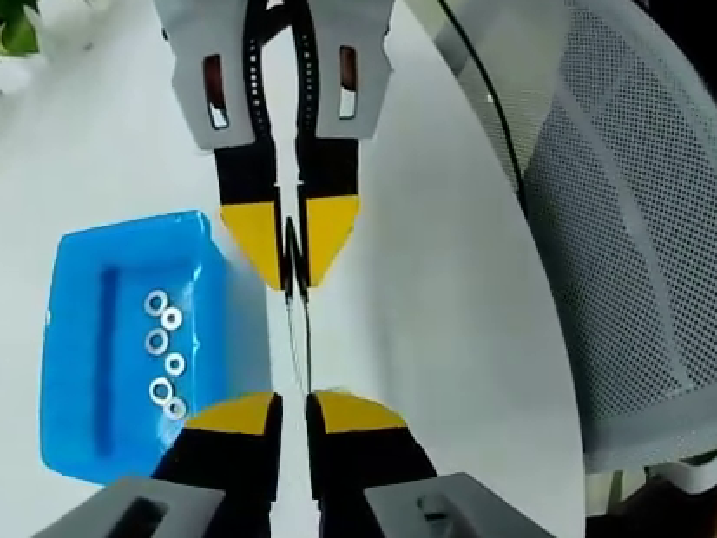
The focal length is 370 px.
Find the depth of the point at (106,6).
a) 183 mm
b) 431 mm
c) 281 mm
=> b)
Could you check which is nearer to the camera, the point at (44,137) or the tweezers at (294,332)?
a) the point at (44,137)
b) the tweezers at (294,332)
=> b)
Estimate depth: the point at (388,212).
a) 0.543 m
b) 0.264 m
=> b)
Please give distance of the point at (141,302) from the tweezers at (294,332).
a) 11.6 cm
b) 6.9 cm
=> a)
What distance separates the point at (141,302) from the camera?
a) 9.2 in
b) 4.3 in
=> a)
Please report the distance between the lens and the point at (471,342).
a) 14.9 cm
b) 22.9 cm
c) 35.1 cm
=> b)
